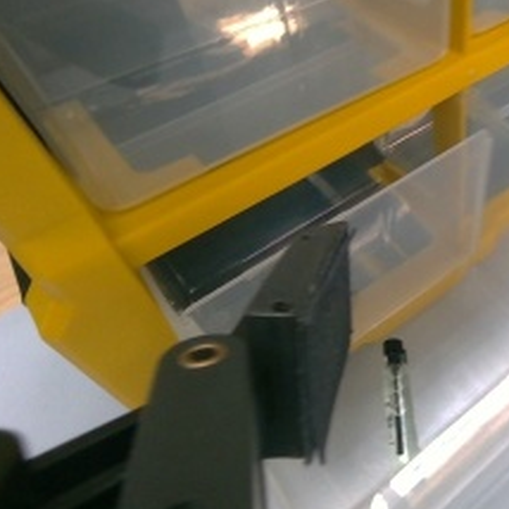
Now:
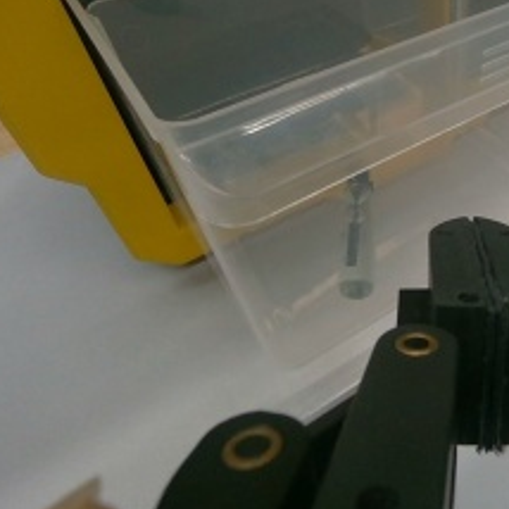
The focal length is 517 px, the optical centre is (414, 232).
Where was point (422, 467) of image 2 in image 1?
on the gripper
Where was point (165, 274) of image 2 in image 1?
hidden
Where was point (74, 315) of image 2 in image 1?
hidden
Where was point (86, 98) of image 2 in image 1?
hidden
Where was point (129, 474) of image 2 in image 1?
out of view
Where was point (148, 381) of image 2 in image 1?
out of view
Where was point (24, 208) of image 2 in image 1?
hidden
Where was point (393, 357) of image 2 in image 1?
on the gripper
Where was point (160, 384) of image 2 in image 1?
out of view
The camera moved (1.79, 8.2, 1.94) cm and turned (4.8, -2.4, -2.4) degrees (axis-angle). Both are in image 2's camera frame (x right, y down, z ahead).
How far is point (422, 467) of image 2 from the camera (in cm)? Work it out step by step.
In image 1: it moves with the camera, so can't triangulate
Depth ≈ 5.1 cm
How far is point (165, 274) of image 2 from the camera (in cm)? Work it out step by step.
In image 1: hidden, so can't triangulate
Depth ≈ 18.9 cm
